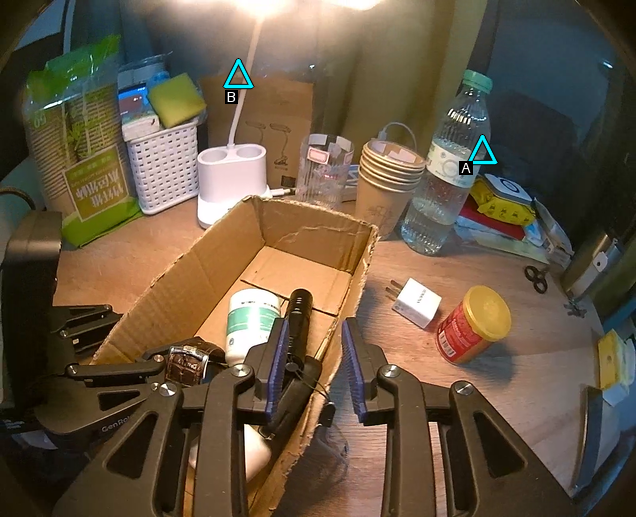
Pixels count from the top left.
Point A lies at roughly 7.6 in from the camera.
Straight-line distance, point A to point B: 13.7 in.
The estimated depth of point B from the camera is 11.1 in.
